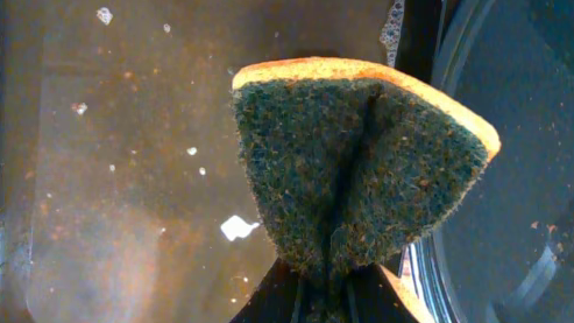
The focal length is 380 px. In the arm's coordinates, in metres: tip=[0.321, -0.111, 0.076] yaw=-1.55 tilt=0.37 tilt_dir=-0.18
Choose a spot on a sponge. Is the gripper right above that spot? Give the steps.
Sponge: at (366, 153)
Going straight down, the gripper lands at: (319, 251)
Error right in the picture ≈ 0.008 m
Error up in the picture ≈ 0.028 m
Picture right, in the arm's axes = (cos(yaw), sin(yaw)) = (cos(-1.55), sin(-1.55)) = (0.021, -1.000)
Picture up, in the arm's axes = (-sin(yaw), cos(yaw)) = (1.000, 0.021)
Move = error right · picture right + error up · picture up = 0.008 · (0.021, -1.000) + 0.028 · (1.000, 0.021) = (0.028, -0.007) m
Goal = tip + move = (0.321, -0.111) + (0.028, -0.007) = (0.349, -0.118) m
Length of the move = √(0.028² + (-0.007)²) = 0.029 m
Lined up (within 0.02 m)? 0.029 ≥ 0.02, so no
